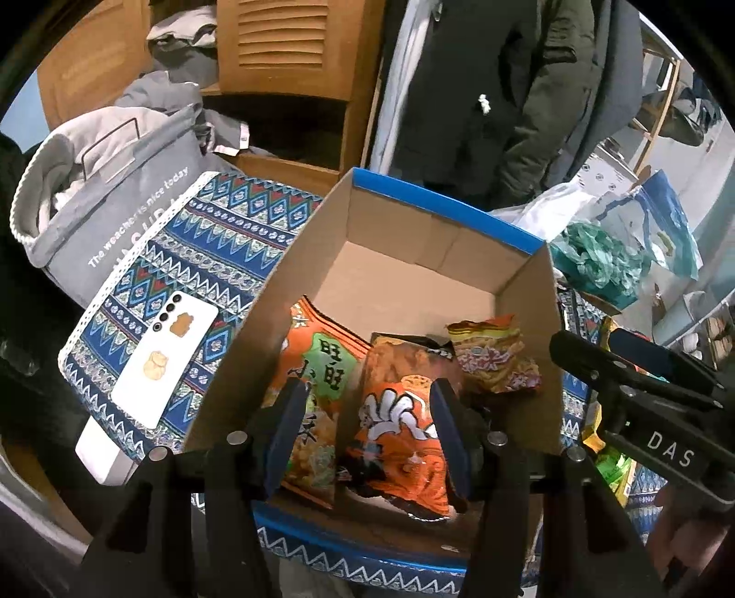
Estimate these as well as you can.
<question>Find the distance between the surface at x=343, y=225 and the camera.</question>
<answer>32.0 cm</answer>
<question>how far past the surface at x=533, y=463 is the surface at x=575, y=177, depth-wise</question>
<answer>33.3 cm</answer>
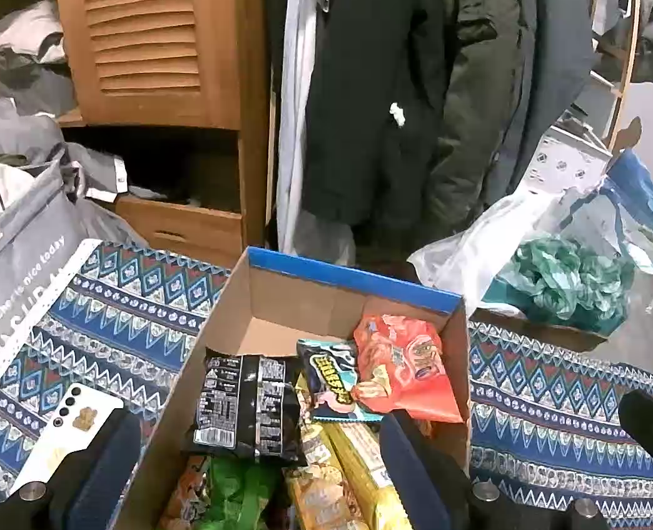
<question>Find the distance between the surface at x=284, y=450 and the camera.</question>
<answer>24.3 cm</answer>
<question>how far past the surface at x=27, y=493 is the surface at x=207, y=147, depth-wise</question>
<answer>87.5 cm</answer>
